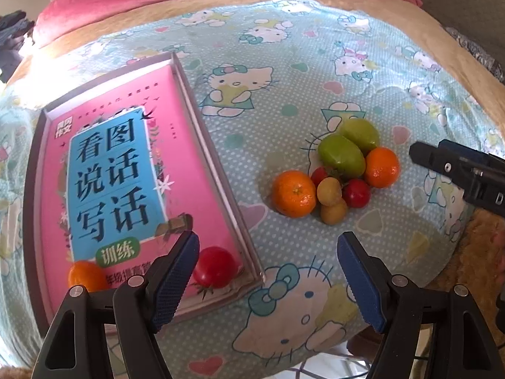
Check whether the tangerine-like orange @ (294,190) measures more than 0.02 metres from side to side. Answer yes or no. Yes.
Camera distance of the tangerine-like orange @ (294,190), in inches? It's roughly 7.5 inches from the lens.
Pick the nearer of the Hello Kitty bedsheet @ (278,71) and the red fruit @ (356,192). Should be the red fruit.
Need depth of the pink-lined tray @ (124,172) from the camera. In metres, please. 0.196 metres from the camera.
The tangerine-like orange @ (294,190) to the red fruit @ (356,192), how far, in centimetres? Roughly 6.5 centimetres.
